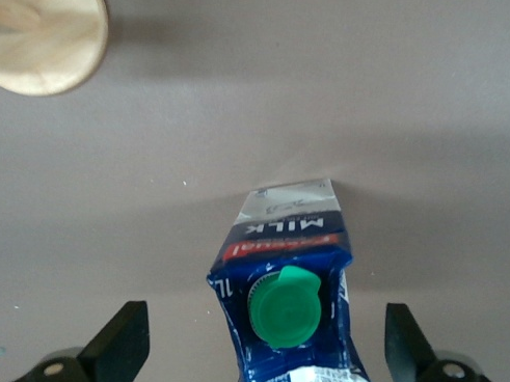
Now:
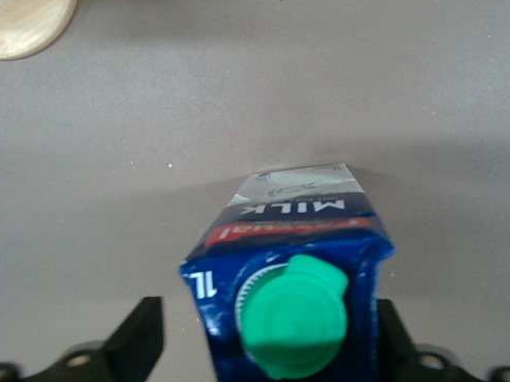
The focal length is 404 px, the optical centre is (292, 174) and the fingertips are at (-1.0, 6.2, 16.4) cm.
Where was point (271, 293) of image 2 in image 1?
[270, 293]
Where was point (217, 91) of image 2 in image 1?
[224, 121]
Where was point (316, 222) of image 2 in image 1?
[301, 239]
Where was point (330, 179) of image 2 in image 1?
[316, 196]
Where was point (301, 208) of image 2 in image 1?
[291, 226]
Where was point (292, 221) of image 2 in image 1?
[284, 238]
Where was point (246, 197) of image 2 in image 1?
[249, 215]
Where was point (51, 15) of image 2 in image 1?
[84, 58]
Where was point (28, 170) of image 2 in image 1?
[64, 187]
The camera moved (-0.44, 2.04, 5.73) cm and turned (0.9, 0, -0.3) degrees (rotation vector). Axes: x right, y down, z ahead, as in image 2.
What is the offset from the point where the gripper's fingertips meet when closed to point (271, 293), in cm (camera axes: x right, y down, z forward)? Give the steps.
Same point in image 1: (270, 293)
Lens distortion: small
Without the rotation = (270, 293) rotated by (-0.9, 0, 0.3) degrees = (269, 300)
Parallax in y = 300 - 293 = 7 px, too small to triangulate
Estimated depth ~ 11.3 cm
Right of the camera = (x - centre x) * depth / focal length = (271 - 292) * 11.3 / 404 = -0.6 cm
Down from the camera = (y - centre y) * depth / focal length = (293 - 174) * 11.3 / 404 = 3.3 cm
From the fingertips = (right, down, depth) - fingertips = (-0.6, 3.3, 11.3) - (-1.0, 6.2, 16.4) = (0.4, -2.9, -5.1) cm
Is that point where the fingertips would close? no
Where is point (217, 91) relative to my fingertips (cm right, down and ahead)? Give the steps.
Same point in image 1: (224, 121)
Lens distortion: small
Without the rotation = (224, 121) rotated by (-0.9, 0, 0.3) degrees = (224, 127)
Parallax in y = 127 - 91 = 36 px
Pixels from centre = 127 - 174 = -47 px
Depth = (focal length * move down - pixels from centre * move ahead) / parallax = (404 * 2.04 - (-47) * 5.73) / 36 = (824.16 - (-269.31)) / 36 = 1093.47 / 36 = 30.4 cm
Right of the camera = (x - centre x) * depth / focal length = (217 - 292) * 30.4 / 404 = -5.6 cm
Down from the camera = (y - centre y) * depth / focal length = (91 - 174) * 30.4 / 404 = -6.2 cm
From the fingertips = (right, down, depth) - fingertips = (-5.6, -6.2, 30.4) - (-1.0, 6.2, 16.4) = (-4.6, -12.4, 14.0) cm
Is that point where the fingertips would close? no
